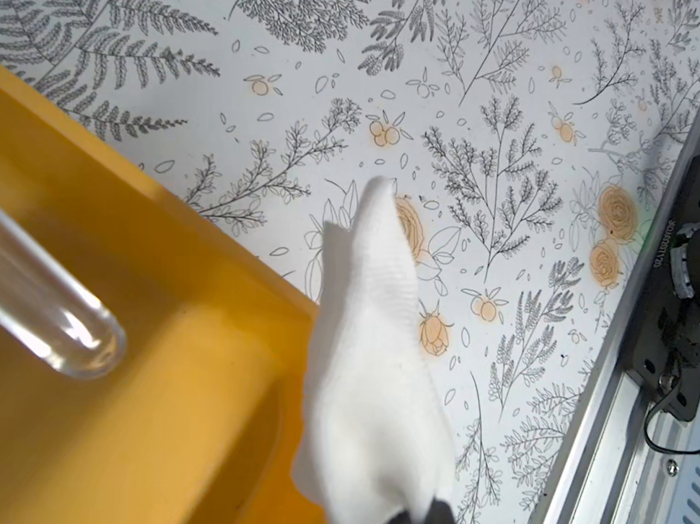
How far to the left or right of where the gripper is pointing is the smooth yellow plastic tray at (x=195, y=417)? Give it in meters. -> left by 0.088
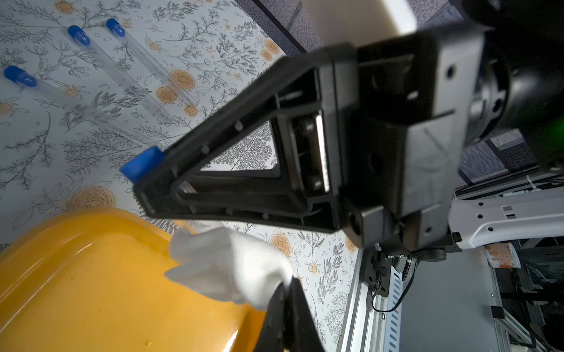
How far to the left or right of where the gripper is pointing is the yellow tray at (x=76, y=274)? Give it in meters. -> left by 0.202
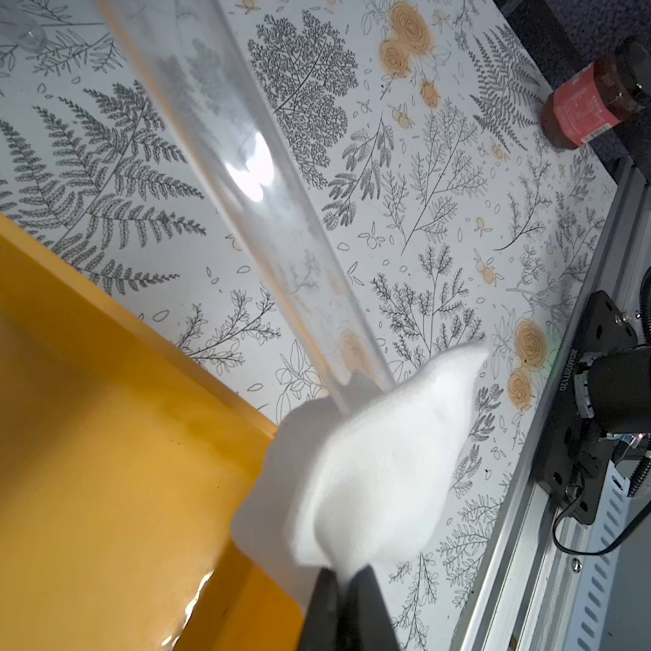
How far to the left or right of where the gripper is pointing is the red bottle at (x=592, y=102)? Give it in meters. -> right by 0.229
